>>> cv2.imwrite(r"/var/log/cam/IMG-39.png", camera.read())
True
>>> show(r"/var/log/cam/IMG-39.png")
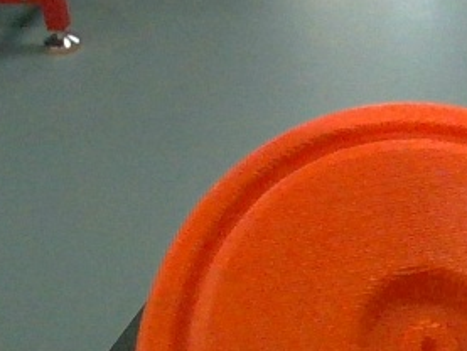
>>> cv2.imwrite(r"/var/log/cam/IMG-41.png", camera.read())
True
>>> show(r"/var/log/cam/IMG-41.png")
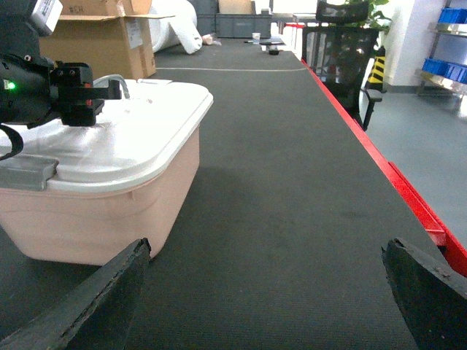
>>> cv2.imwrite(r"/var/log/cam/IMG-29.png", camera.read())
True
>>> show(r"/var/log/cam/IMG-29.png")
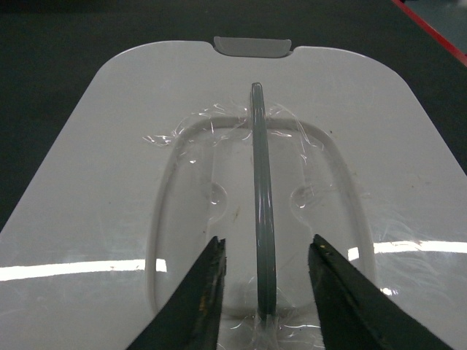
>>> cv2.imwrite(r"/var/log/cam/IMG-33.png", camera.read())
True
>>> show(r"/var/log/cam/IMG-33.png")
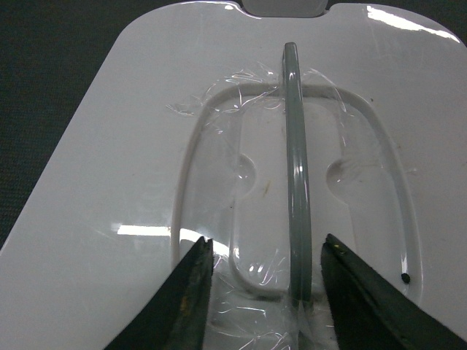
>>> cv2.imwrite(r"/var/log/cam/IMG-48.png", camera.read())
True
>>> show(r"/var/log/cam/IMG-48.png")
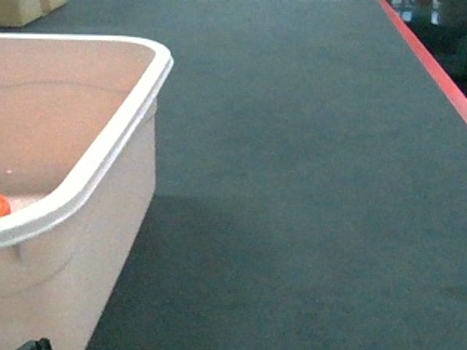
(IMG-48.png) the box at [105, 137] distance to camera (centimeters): 34.9
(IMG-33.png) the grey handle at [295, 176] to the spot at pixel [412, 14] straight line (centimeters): 15.9
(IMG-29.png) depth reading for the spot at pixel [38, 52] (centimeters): 56.7
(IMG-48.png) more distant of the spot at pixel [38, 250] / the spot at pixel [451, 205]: spot at pixel [451, 205]
